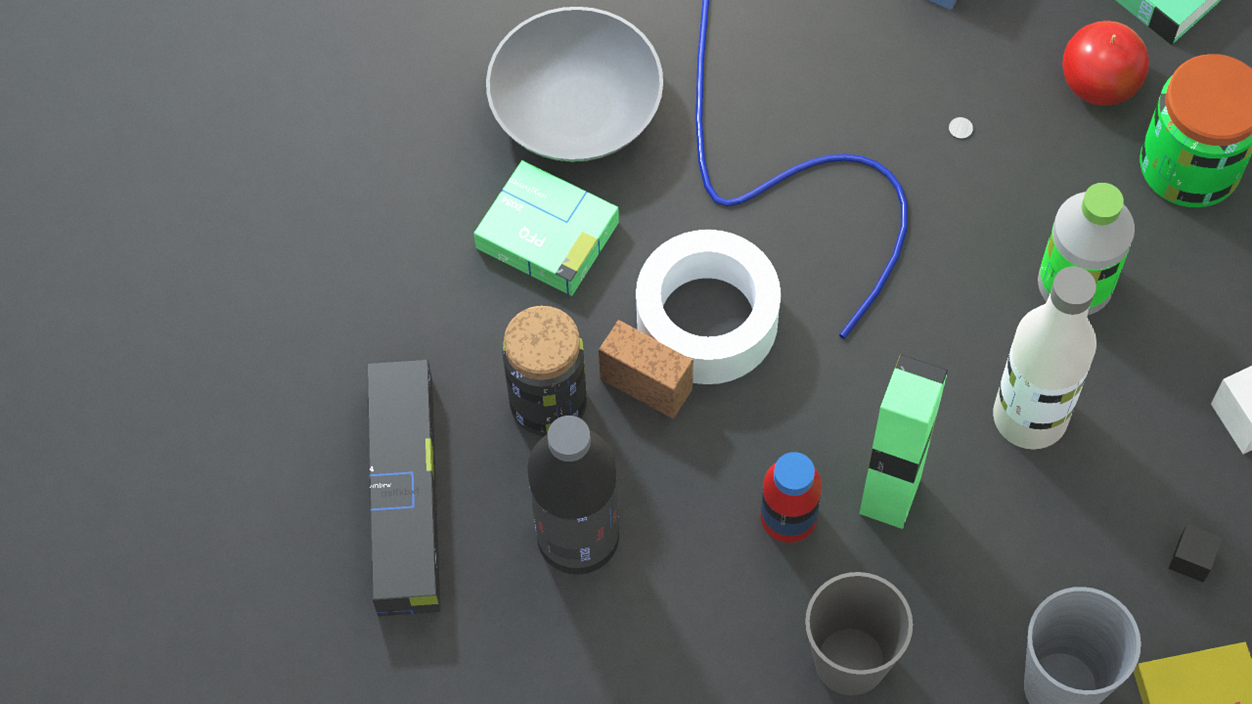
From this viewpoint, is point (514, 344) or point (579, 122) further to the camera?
point (579, 122)

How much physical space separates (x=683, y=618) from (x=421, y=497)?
0.728 ft

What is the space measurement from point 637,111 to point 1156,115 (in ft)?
1.395

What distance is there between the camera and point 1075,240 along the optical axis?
1902 millimetres

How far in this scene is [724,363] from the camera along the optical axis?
193.9cm

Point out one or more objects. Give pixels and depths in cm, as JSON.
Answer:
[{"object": "jar", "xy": [1200, 132], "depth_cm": 193.2}]

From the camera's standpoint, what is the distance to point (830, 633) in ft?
6.155

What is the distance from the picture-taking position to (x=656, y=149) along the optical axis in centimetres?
206.4

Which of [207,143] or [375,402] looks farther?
[207,143]

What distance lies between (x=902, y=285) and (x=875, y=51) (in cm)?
22.3

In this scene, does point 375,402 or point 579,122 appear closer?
point 375,402

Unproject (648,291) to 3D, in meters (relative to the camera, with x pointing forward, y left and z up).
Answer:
(1.955, -0.017, 0.048)

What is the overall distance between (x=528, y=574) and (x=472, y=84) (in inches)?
17.49

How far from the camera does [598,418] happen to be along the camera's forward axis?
1961mm

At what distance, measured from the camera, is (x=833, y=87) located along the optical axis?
6.846ft

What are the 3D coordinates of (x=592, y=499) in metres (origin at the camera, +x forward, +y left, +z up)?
(1.778, 0.024, -0.106)

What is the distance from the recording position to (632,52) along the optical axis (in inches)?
81.67

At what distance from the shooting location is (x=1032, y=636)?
1782 millimetres
